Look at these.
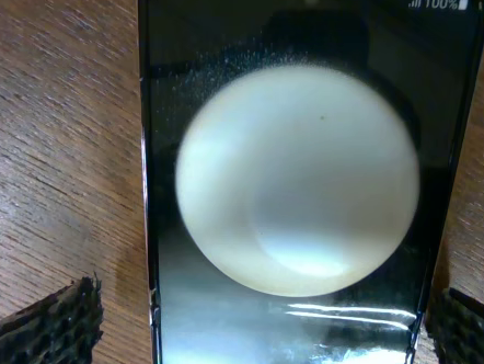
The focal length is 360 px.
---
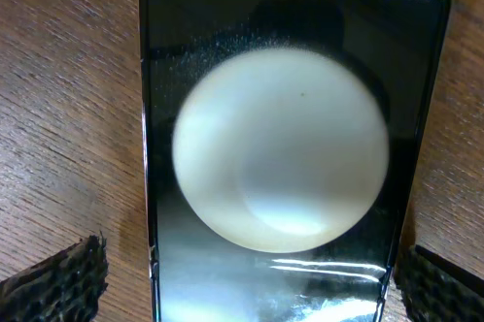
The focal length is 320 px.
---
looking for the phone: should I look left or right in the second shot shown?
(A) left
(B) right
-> (B) right
